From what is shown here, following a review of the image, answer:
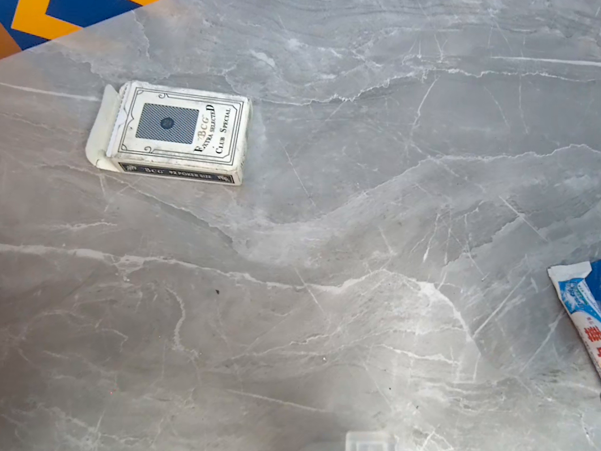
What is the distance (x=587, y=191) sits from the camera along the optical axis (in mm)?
296

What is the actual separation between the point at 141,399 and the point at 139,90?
0.208m

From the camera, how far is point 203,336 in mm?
258

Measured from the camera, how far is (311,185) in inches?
11.88

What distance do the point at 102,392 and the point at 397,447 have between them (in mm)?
188

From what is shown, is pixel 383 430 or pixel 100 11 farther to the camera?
pixel 100 11

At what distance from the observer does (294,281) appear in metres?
0.272

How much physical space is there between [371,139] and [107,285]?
220 mm

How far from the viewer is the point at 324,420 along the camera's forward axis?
9.24 inches

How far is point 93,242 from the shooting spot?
0.939ft

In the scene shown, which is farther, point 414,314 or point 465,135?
point 465,135

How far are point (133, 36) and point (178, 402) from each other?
287mm

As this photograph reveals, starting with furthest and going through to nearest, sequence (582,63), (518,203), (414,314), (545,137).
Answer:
(582,63), (545,137), (518,203), (414,314)

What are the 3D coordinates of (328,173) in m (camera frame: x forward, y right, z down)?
(0.306, 0.024, -0.038)

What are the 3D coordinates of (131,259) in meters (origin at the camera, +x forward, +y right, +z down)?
(0.281, -0.115, 0.024)

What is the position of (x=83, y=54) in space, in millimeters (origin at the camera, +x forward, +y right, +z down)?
(352, -176, -130)

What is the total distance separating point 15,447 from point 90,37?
11.66 inches

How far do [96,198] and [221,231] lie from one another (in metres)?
0.093

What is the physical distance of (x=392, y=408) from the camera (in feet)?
0.773

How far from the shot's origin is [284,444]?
230 mm

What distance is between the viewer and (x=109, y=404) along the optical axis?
243 millimetres

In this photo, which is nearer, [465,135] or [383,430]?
[383,430]

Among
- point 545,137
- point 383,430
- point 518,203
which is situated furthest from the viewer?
point 545,137
